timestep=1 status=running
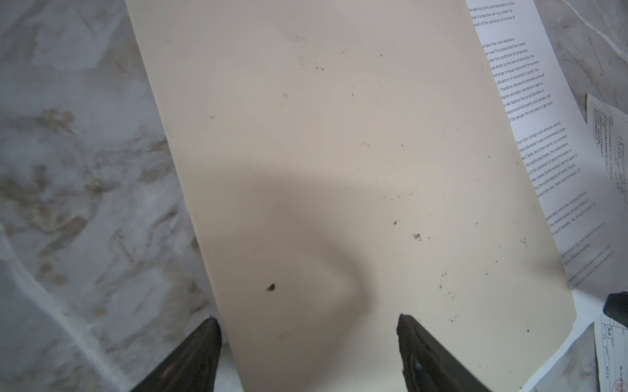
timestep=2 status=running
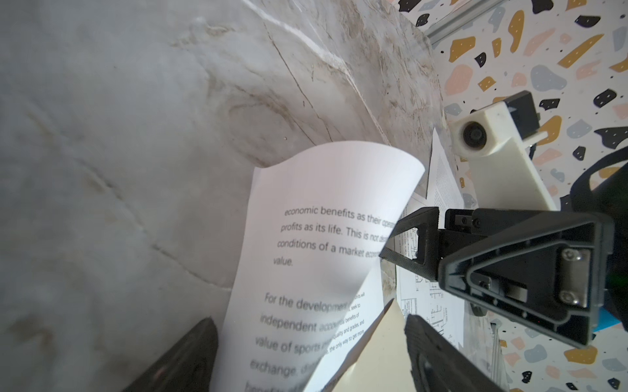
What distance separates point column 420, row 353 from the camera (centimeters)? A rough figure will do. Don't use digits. Eight centimetres
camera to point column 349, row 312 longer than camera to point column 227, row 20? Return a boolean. True
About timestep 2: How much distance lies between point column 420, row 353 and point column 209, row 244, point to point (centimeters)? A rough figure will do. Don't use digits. Ten centimetres
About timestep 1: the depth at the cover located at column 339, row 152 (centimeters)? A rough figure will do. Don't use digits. Twelve centimetres
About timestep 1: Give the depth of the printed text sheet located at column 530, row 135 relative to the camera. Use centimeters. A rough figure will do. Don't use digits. Nineteen centimetres
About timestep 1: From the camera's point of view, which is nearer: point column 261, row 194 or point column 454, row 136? Point column 261, row 194
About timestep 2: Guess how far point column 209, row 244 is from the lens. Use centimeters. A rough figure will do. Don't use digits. Ten centimetres
